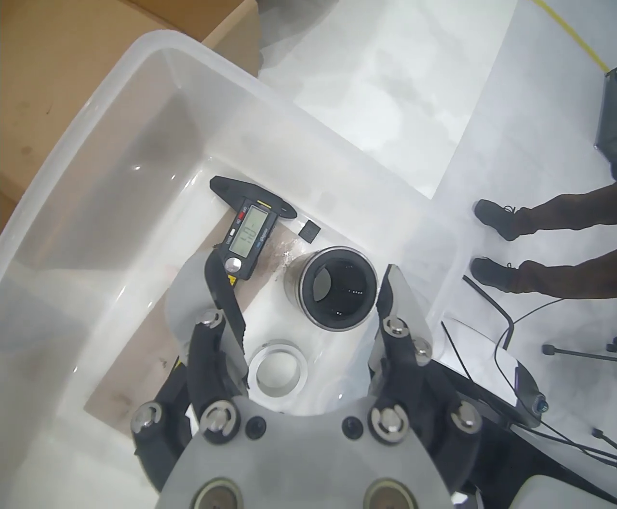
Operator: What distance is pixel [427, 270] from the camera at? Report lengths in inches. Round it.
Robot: 6
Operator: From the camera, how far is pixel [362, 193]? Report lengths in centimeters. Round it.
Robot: 14
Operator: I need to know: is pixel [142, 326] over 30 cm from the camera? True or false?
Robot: false
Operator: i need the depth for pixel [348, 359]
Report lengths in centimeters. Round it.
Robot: 21
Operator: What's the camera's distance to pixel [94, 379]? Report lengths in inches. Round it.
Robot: 7
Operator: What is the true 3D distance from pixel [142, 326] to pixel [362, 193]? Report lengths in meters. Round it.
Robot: 0.19
